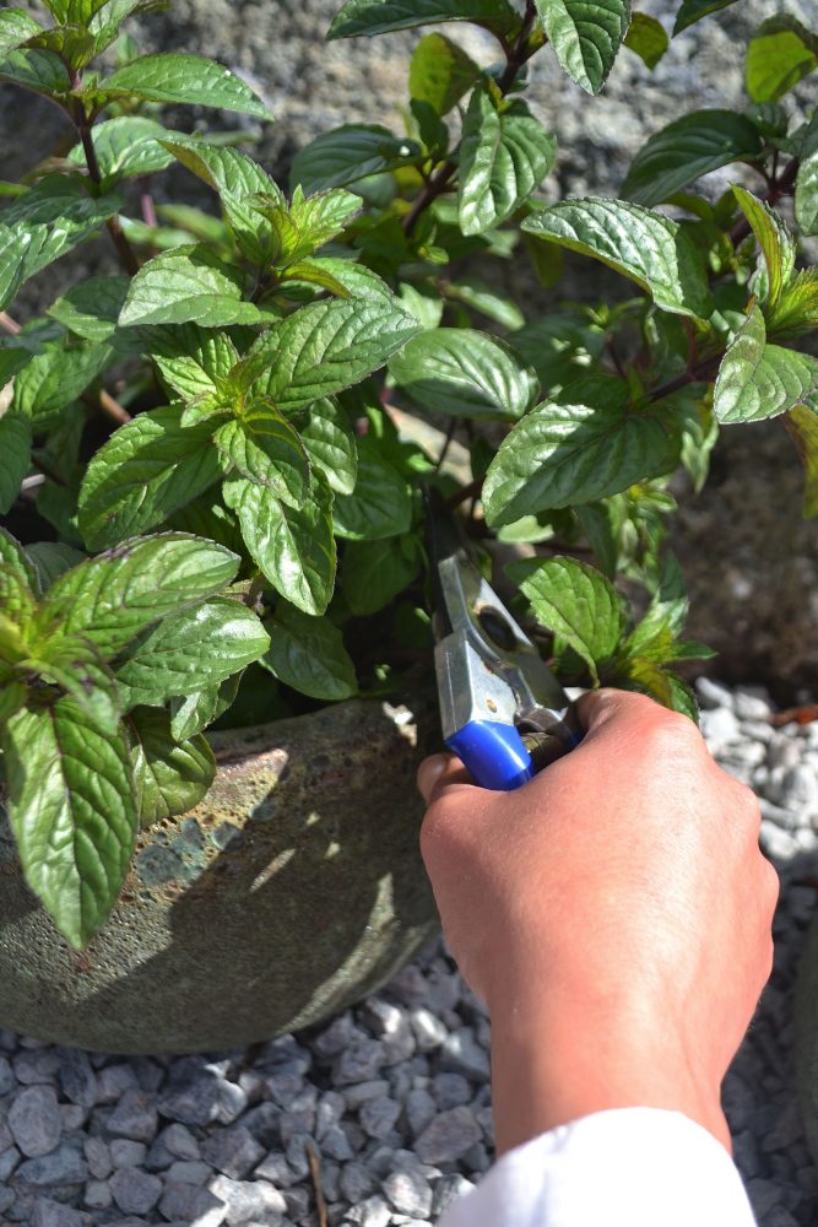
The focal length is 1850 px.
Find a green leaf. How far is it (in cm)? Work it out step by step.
Location: (136, 587)
Endpoints: (41, 621), (234, 555)
Size in pixels = √((234 − 41)² + (621 − 555)²) = 204 px
Actual size ≈ 5.3 cm
Distance = focal length × actual size / size in pixels = 1850 × 5.3 / 204 = 48.1 cm
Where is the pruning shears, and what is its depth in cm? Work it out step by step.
Location: (488, 671)
Endpoints: (424, 490), (527, 779)
Size in pixels = √((527 − 424)² + (779 − 490)²) = 307 px
Actual size ≈ 9.3 cm
Distance = focal length × actual size / size in pixels = 1850 × 9.3 / 307 = 56.0 cm
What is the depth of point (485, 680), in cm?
54.9
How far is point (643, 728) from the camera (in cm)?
51.9
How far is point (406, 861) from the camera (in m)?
0.58
